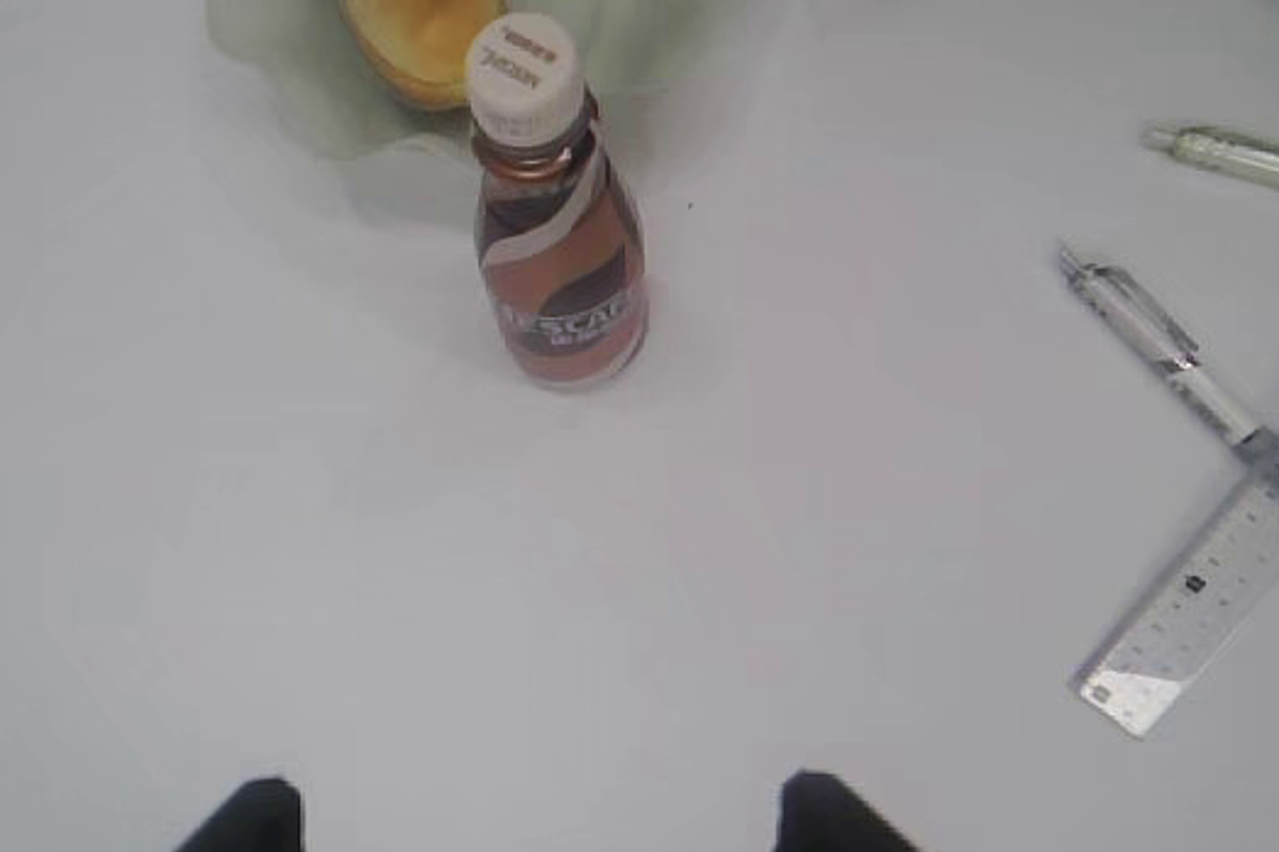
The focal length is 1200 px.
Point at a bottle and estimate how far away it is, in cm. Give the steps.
Position in the image: (557, 238)
Opposite edges: (480, 213), (621, 185)
Span in the image = sqrt((621 - 480)**2 + (213 - 185)**2) = 144 px
True span ~ 4.5 cm
Distance = focal length * true span / span in the image = 1200 * 4.5 / 144 = 37.5 cm
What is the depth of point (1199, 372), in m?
0.43
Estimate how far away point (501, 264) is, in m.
0.39
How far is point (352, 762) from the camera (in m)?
0.45
